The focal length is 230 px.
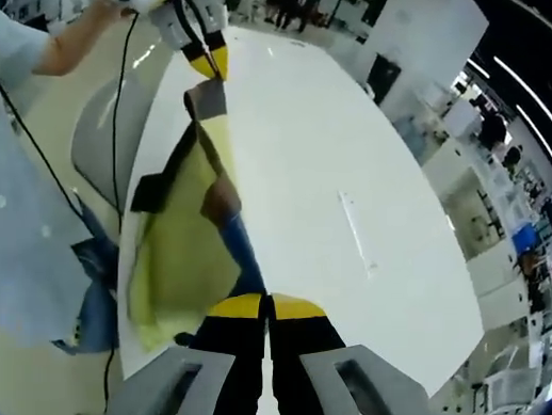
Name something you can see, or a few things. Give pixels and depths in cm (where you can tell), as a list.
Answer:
- white table (357, 184): 70.9 cm
- garment (181, 248)

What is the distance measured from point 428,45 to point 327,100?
2317 mm

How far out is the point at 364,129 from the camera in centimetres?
94.9

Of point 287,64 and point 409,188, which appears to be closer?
point 409,188

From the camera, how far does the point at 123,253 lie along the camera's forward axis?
14.80 inches

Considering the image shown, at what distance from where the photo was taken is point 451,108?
5.484 ft

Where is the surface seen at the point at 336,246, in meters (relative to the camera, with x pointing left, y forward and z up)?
(-0.151, 0.549, -0.100)

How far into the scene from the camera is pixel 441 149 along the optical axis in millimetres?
1818

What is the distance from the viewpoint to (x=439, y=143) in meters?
2.166

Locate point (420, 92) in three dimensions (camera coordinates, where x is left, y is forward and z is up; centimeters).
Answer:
(-180.9, 210.5, 138.5)

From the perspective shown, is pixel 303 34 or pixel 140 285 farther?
pixel 303 34

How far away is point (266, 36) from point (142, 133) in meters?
1.446

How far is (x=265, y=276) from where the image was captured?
1.494 ft

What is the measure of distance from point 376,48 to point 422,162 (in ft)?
5.669

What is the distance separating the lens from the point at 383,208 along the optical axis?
685 millimetres

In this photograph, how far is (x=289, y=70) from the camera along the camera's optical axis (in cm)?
107.0

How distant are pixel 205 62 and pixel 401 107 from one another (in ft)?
9.745

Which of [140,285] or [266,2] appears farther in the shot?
[266,2]
